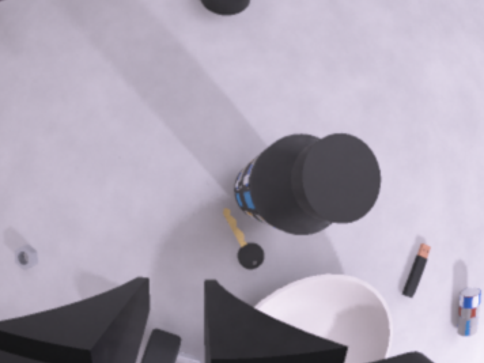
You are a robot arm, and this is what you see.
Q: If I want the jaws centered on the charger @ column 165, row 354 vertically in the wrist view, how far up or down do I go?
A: down 7.4 centimeters
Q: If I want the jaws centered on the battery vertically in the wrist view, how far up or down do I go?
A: down 8.6 centimeters
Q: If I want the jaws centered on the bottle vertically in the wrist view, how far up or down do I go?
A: up 5.3 centimeters
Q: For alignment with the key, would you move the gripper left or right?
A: right
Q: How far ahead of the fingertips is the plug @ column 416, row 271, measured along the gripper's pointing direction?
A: approx. 8.1 centimeters
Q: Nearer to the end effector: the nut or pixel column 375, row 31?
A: the nut
